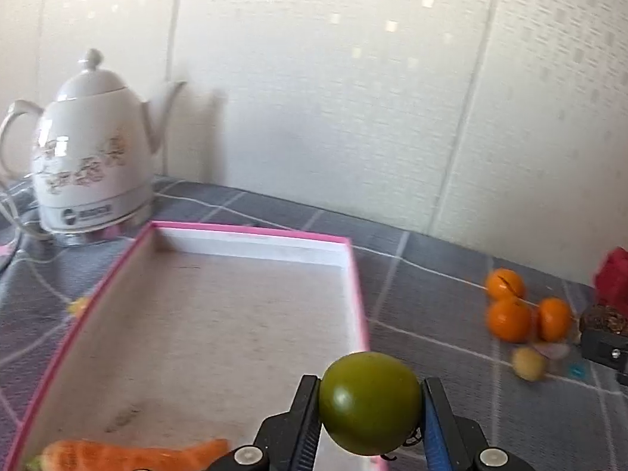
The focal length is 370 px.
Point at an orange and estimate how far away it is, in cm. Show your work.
Position in the image: (509, 319)
Opposite edges: (508, 297), (510, 343)
Apparent size = √((510 - 508)² + (343 - 297)²) = 46 px
Real size ≈ 3.9 cm
Distance from the camera = focal length × real size / apparent size = 370 × 3.9 / 46 = 31.4 cm
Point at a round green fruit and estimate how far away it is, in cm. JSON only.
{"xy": [369, 402], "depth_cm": 10.2}
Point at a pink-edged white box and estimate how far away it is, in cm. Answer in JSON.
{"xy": [252, 321], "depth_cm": 26.0}
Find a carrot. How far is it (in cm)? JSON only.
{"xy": [122, 465], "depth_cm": 12.6}
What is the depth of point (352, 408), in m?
0.10
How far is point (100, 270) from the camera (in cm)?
26.9
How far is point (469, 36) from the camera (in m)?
0.31
